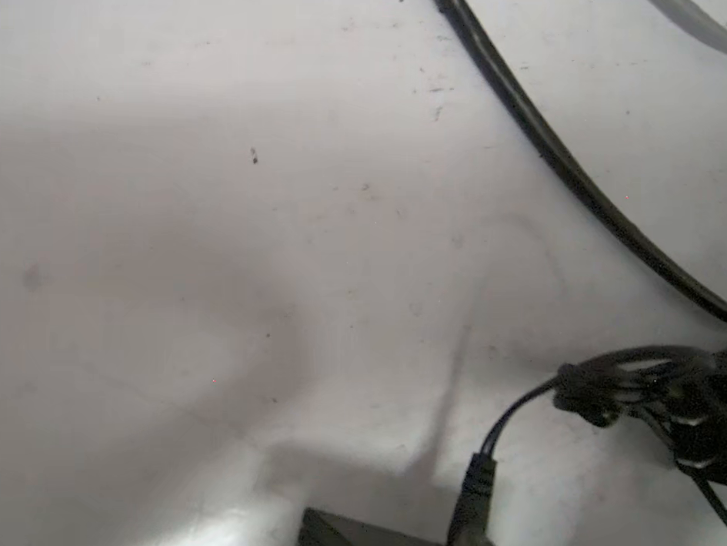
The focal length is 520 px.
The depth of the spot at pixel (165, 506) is 11.4cm.
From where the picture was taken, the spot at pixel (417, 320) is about 15.8cm away.
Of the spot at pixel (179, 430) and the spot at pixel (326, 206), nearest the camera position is the spot at pixel (179, 430).
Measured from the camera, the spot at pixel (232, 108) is 12.7cm away.
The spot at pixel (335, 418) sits 14.2cm from the camera.
